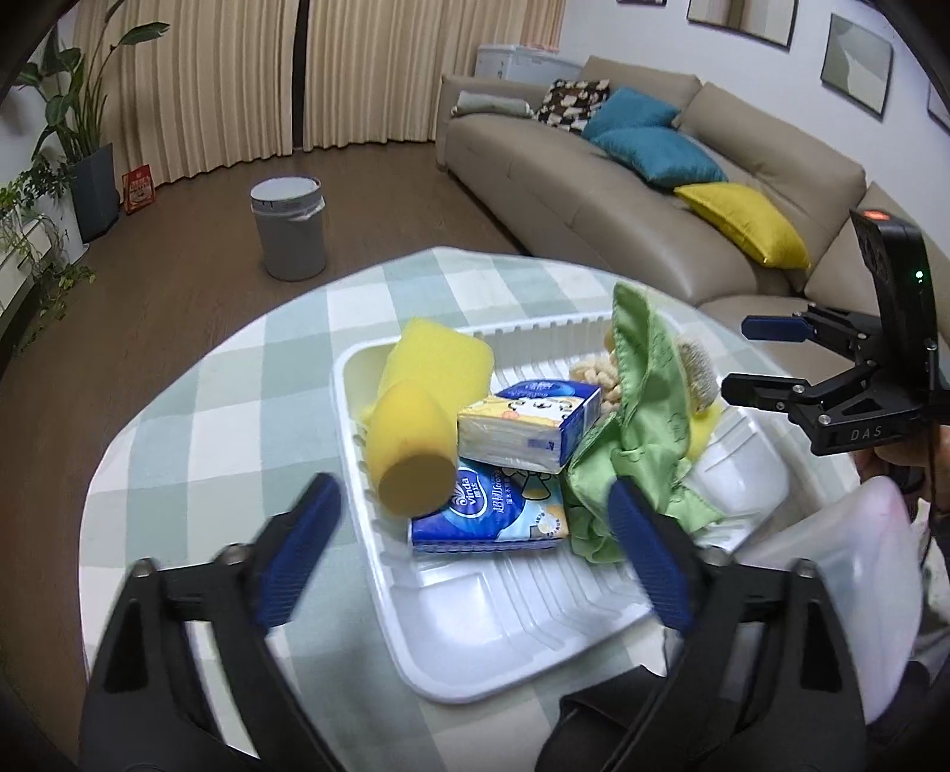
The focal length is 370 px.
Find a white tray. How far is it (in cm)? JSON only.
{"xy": [535, 665], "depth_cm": 11.1}
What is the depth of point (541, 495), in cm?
16.5
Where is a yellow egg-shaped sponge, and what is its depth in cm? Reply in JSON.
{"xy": [410, 452], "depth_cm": 13.6}
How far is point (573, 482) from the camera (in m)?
0.149
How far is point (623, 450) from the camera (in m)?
0.154
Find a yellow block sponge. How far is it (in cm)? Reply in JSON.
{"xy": [440, 357], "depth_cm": 18.6}
